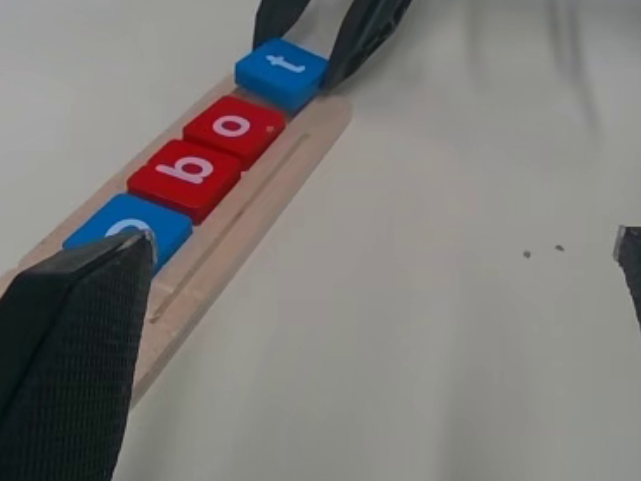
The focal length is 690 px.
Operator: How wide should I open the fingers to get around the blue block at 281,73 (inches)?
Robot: Approximately 1.3 in.
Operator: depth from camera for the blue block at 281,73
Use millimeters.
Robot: 290 mm.
